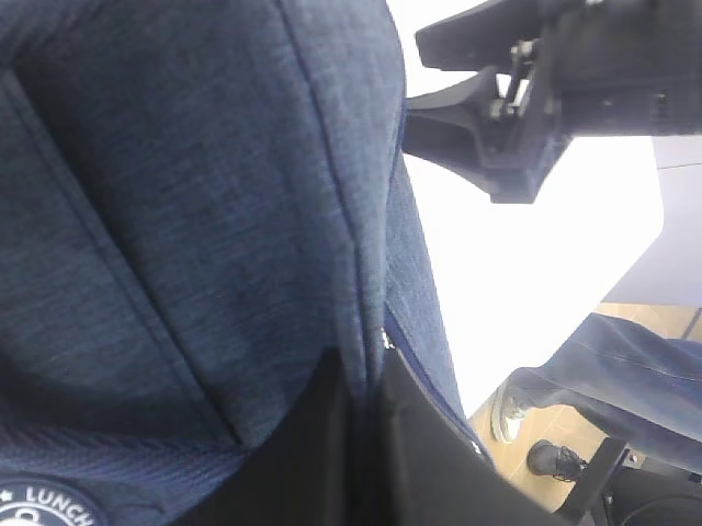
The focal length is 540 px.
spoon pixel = Not in the image.
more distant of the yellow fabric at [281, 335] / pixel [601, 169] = Not in the image.
